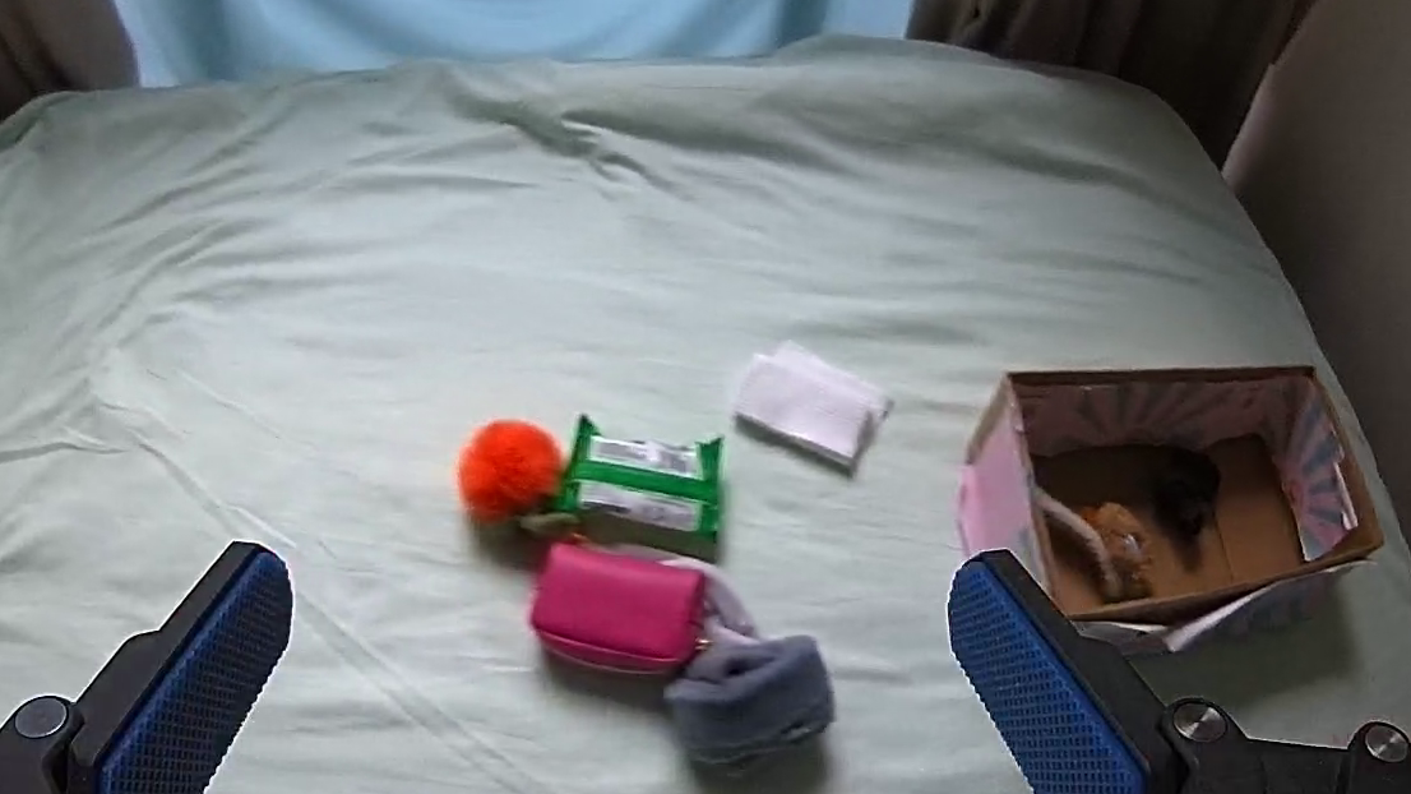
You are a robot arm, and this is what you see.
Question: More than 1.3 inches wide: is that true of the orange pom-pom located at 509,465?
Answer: Yep.

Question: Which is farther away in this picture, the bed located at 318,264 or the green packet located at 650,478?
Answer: The bed.

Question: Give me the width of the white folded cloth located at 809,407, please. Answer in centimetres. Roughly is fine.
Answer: About 11 centimetres.

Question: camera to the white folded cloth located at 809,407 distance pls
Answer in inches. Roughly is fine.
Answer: About 22 inches.

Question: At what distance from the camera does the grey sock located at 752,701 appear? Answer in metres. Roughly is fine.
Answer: About 0.37 metres.

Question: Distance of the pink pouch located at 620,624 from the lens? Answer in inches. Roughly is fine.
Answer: About 17 inches.

